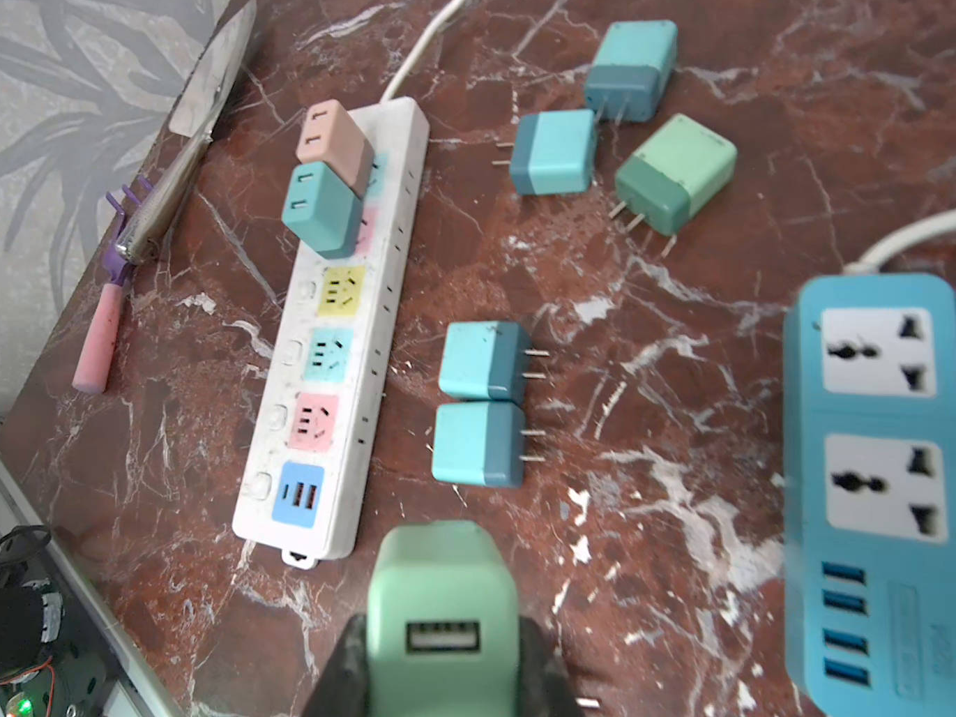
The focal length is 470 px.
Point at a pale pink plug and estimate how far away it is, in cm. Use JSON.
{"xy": [335, 143], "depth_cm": 30.5}
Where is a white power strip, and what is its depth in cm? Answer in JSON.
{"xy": [302, 482], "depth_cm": 29.2}
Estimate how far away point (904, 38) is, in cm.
24.3
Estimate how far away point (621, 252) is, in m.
0.276
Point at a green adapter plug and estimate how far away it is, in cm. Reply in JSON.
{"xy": [442, 614], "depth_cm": 7.4}
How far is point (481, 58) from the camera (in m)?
0.366
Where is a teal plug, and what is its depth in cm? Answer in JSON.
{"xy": [321, 210], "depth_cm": 29.5}
